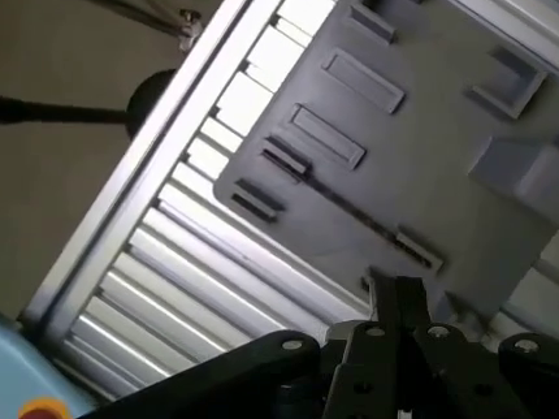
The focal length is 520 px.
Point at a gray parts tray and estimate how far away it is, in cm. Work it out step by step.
Location: (419, 147)
Endpoints: (292, 72), (544, 245)
Span in pixels = √((544 - 292)² + (245 - 72)²) = 306 px
Real span ≈ 21.4 cm
Depth = focal length × real span / span in pixels = 520 × 21.4 / 306 = 36.4 cm
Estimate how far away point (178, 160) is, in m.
0.372
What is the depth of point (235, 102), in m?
0.368
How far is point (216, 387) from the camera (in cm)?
9.4
